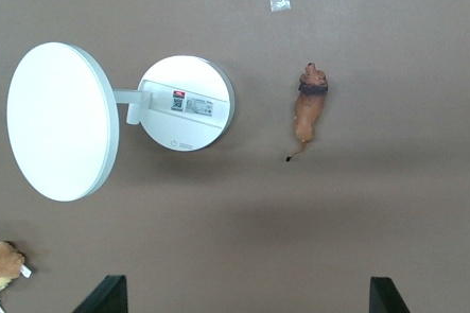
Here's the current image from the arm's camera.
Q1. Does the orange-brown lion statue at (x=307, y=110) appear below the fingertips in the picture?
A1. no

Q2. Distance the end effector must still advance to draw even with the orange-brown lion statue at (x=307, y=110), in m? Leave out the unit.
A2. 0.318

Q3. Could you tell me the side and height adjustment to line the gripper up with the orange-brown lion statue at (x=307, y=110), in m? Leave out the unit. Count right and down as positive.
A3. +0.046, -0.058

